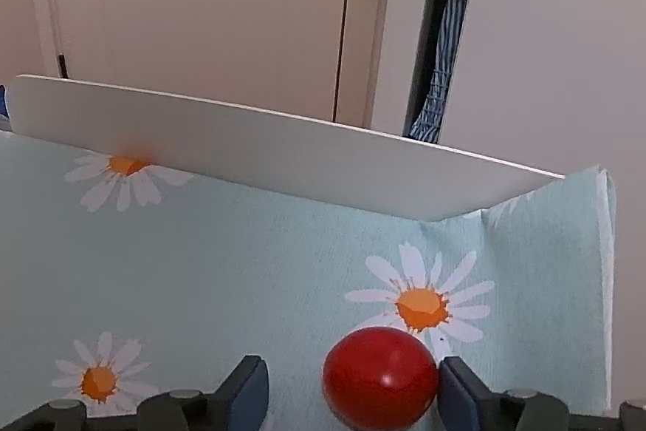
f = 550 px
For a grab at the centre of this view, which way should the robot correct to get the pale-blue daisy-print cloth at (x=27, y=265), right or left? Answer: Left
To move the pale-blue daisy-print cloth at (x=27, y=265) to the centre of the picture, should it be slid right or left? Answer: Right
